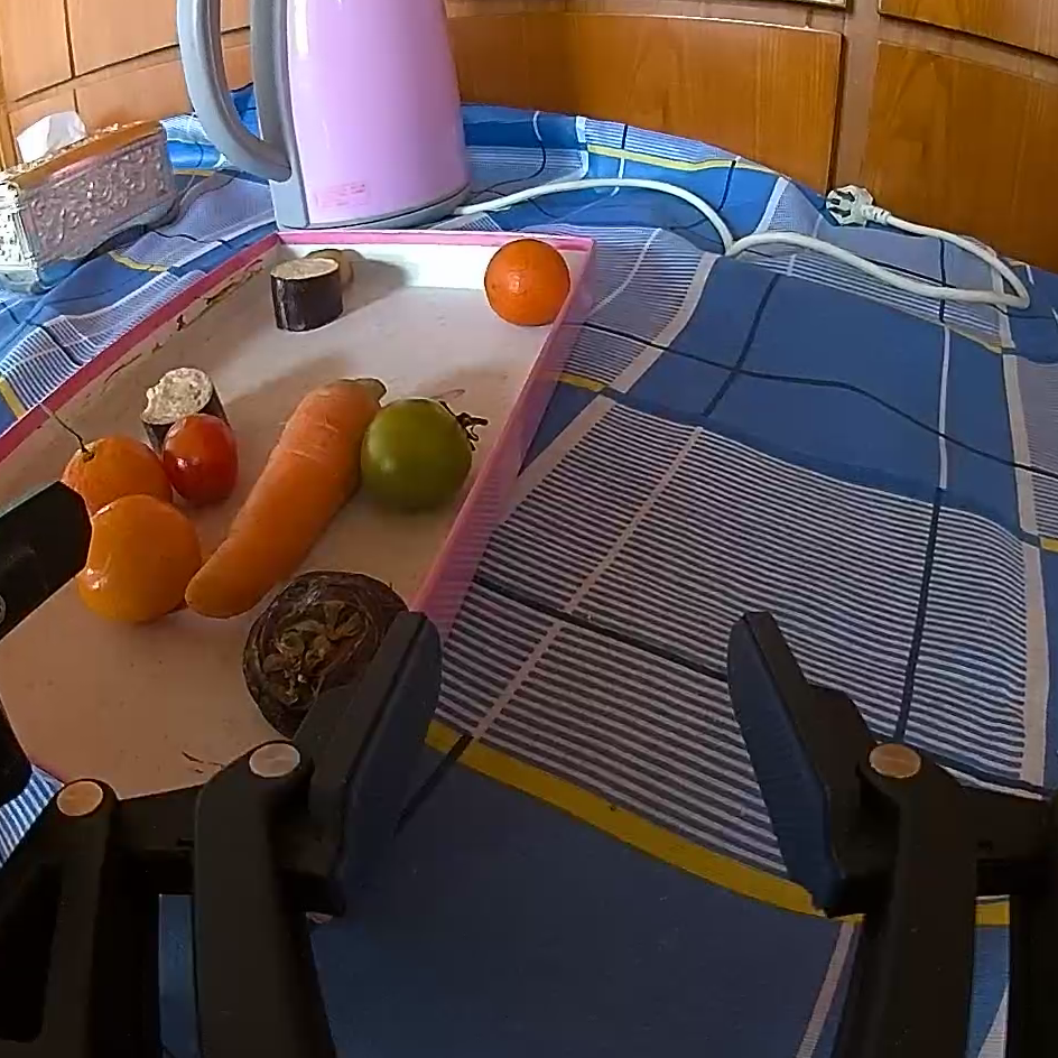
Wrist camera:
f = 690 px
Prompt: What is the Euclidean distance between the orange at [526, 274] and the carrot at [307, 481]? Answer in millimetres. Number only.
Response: 144

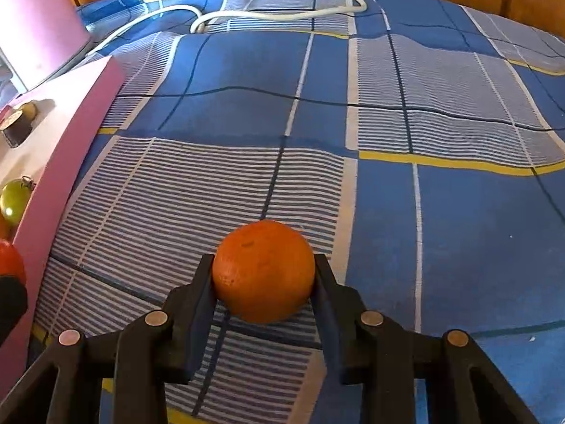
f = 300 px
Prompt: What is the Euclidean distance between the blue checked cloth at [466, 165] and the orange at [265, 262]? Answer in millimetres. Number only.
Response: 138

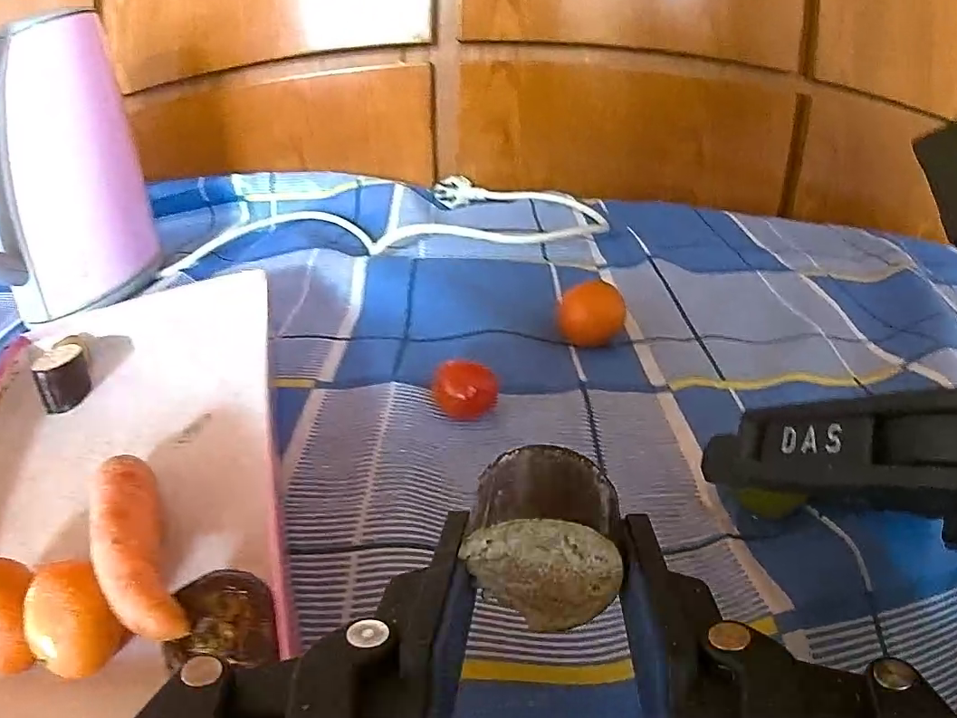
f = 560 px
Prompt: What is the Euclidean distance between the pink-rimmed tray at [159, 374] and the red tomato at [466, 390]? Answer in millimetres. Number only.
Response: 181

